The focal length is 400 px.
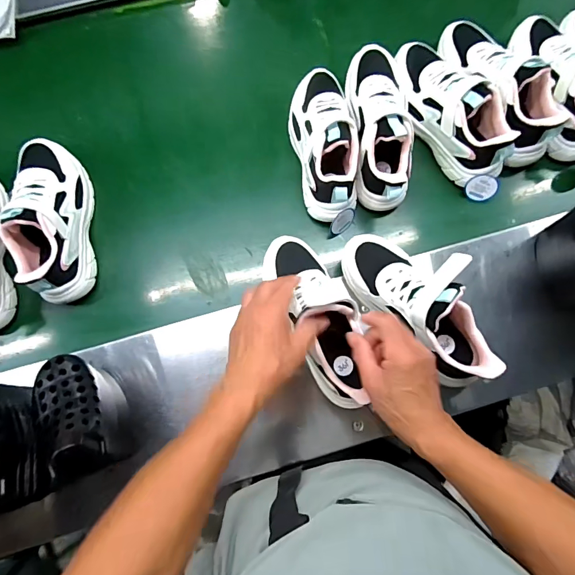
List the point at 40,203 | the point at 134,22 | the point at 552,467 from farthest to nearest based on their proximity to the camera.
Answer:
the point at 552,467 > the point at 134,22 > the point at 40,203

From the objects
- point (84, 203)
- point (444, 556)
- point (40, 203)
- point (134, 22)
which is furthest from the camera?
point (134, 22)

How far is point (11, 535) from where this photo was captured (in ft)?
1.991

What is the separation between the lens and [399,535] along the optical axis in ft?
0.960

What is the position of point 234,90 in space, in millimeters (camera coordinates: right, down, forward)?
(-89, -331, 669)

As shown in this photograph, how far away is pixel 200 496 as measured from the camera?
13.05 inches

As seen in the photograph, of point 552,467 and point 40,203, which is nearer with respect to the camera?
point 40,203

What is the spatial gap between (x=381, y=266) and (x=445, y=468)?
10.40 inches

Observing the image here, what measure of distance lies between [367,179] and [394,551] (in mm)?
475

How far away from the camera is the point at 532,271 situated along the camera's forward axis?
0.591 metres

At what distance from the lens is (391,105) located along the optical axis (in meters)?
0.557

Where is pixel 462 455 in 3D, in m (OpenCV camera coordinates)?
(0.162, 0.155, 0.369)

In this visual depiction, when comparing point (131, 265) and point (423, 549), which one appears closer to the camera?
point (423, 549)

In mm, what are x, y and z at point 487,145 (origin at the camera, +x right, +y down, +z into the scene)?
(284, -202, 563)

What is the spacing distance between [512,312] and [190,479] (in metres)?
0.514

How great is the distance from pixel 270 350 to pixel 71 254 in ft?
1.148

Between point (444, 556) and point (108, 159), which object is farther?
point (108, 159)

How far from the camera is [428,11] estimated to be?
0.704 metres

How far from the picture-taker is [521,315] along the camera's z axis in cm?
59.8

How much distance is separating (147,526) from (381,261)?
0.404 m

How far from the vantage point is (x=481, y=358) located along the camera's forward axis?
498 mm

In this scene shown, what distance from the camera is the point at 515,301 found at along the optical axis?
0.600 metres

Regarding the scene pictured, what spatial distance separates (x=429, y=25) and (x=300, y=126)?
1.033 feet
